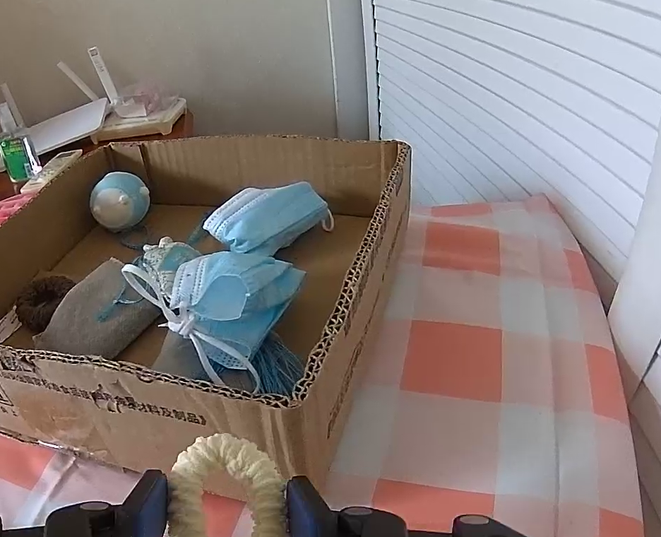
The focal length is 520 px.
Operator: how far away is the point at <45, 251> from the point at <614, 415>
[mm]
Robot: Looks like 396 mm.
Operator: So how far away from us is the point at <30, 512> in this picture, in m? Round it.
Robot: Looks like 0.21 m.
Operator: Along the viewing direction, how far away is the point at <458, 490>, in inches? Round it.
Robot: The camera is 9 in from the point at <458, 490>.
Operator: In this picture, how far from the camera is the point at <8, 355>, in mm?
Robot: Roughly 196 mm from the viewpoint.
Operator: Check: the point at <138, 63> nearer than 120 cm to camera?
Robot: Yes.
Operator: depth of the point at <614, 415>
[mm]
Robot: 249 mm, roughly.
